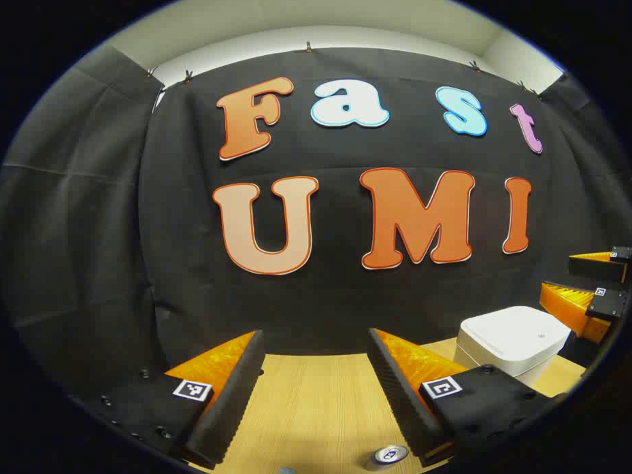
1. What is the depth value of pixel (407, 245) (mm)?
Approximately 546 millimetres.
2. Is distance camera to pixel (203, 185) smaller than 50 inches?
Yes.
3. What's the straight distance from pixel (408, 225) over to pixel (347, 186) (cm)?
Approximately 19.9 centimetres.
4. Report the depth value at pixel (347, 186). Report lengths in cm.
53.9 centimetres from the camera.
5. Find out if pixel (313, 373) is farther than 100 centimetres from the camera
No.
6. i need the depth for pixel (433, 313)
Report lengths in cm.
Depth: 58.8 centimetres.
